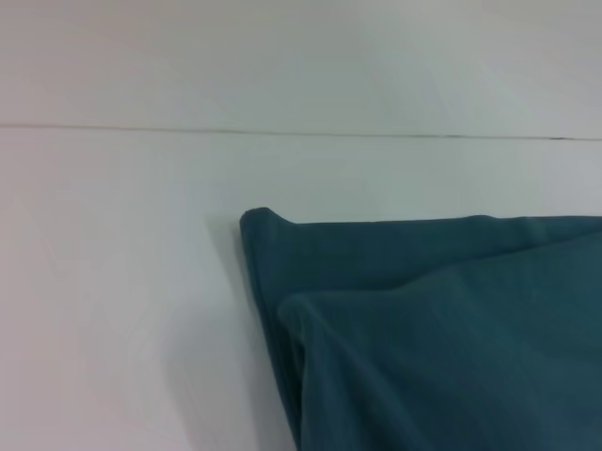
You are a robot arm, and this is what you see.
### Depth-wise, which is further back, pixel column 54, row 276 or pixel column 481, row 248?
pixel column 481, row 248

### Guess how far pixel column 424, row 425 is from the lens. Report lengths in centimeters. Digits only.
20.1

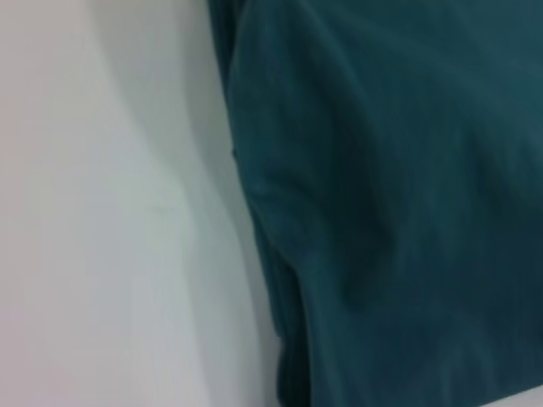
### Depth-wise, which is further back, pixel column 42, row 365 or pixel column 401, row 150?
pixel column 401, row 150

### Guess how far pixel column 99, row 397 is from the lens. Report lengths in centimeters. Digits only.
17.1

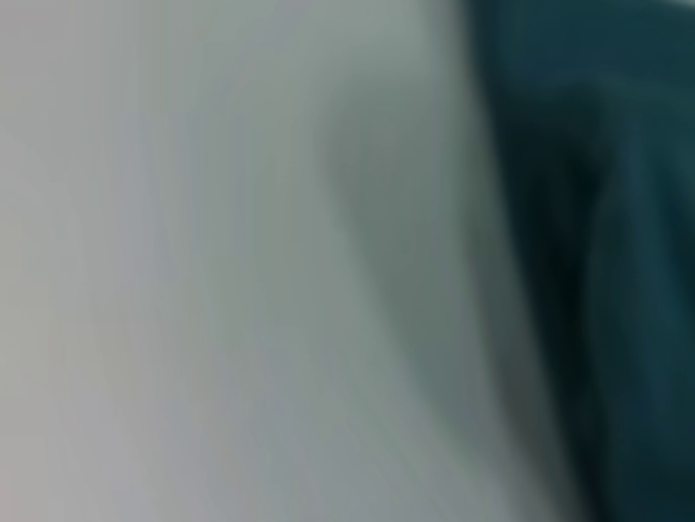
### Guess how far pixel column 569, row 365 is from the lens. Report lengths in centimeters. Digits only.
27.3

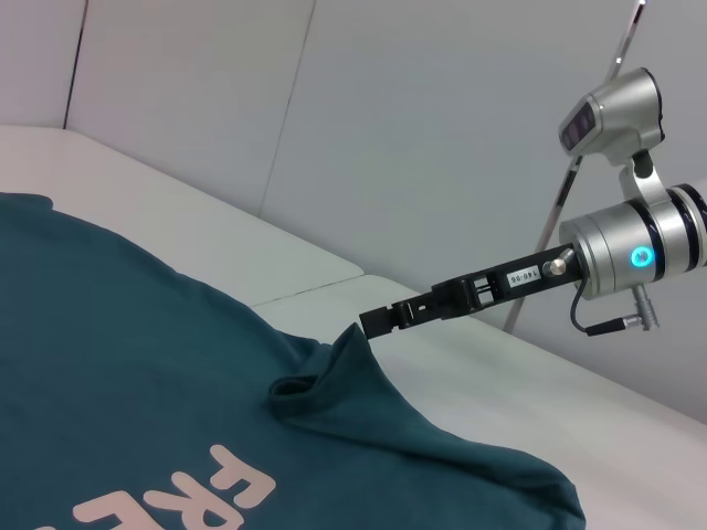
### Guess how far pixel column 98, row 141 is from the lens. Report lengths in centimeters. Digits only.
109.7

